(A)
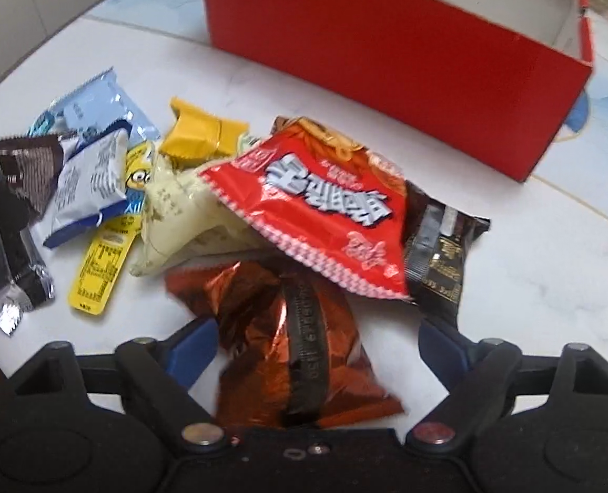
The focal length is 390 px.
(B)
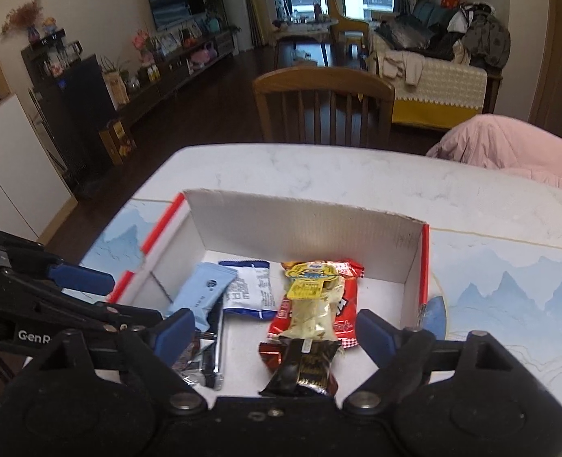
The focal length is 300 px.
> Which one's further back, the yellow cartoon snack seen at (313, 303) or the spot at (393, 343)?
The yellow cartoon snack seen at (313, 303).
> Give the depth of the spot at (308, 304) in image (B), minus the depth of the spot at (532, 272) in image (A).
6.2 cm.
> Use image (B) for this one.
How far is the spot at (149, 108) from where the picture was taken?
248.9 cm.
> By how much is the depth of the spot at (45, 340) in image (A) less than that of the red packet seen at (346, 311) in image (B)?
11.6 cm.
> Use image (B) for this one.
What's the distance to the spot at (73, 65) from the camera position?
159.8 cm.
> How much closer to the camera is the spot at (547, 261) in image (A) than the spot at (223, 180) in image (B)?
32.0 cm.
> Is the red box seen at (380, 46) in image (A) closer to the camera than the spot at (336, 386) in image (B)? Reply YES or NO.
YES.
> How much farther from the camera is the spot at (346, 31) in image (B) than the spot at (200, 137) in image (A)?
341.2 cm.
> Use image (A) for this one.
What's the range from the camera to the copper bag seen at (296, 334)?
12.3 cm.
